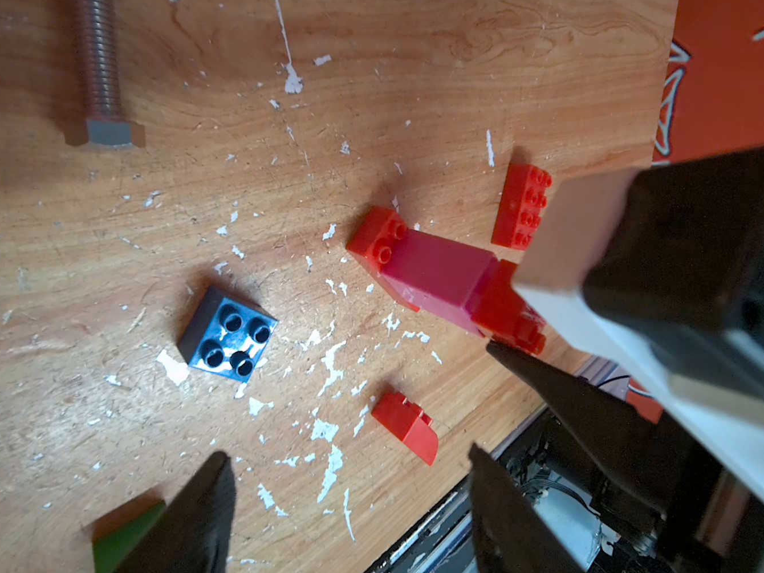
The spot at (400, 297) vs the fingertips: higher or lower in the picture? Higher.
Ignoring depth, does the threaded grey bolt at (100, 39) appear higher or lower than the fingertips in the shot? Higher.
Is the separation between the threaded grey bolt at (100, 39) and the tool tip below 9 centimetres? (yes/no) No.
